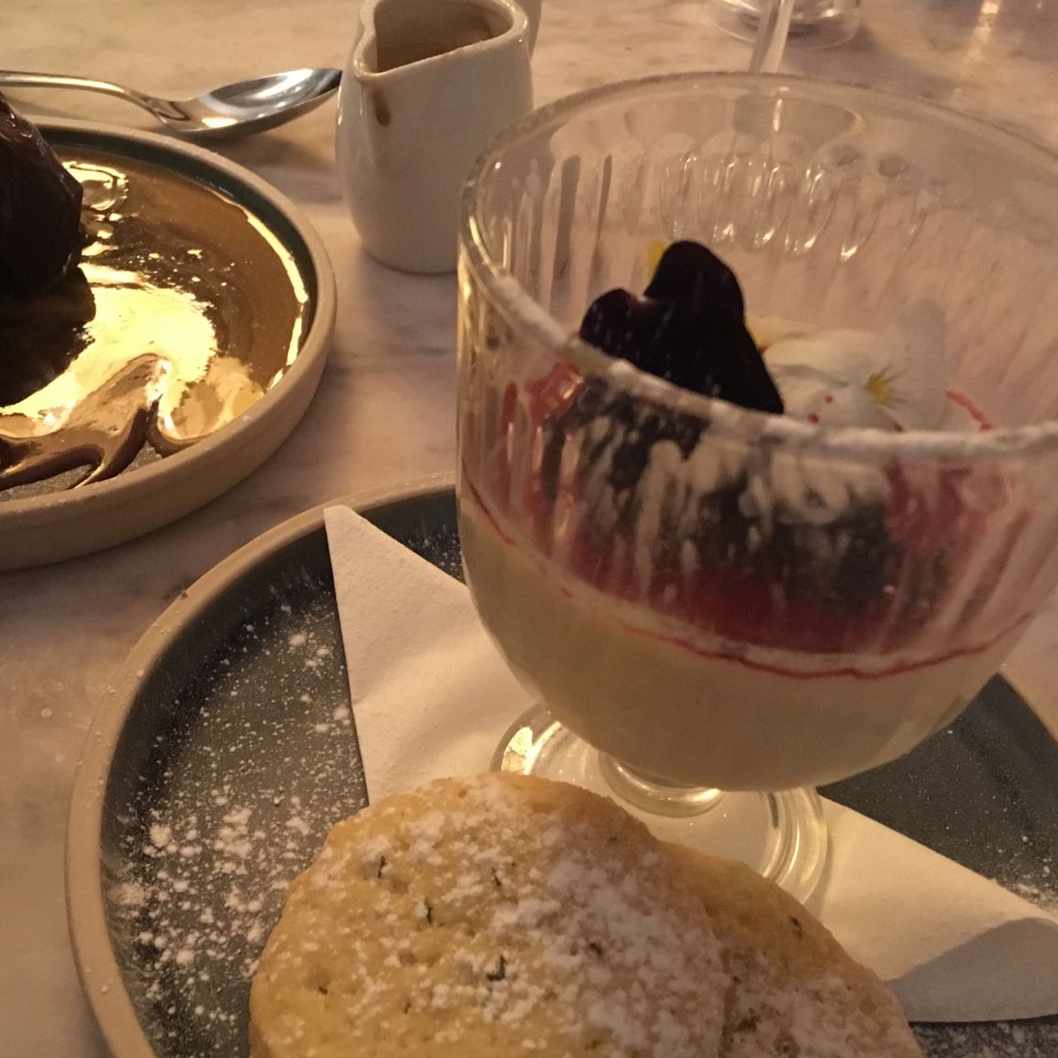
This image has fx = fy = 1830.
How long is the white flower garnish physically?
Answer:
Approximately 3.3 centimetres
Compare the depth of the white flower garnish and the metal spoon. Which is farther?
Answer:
The metal spoon
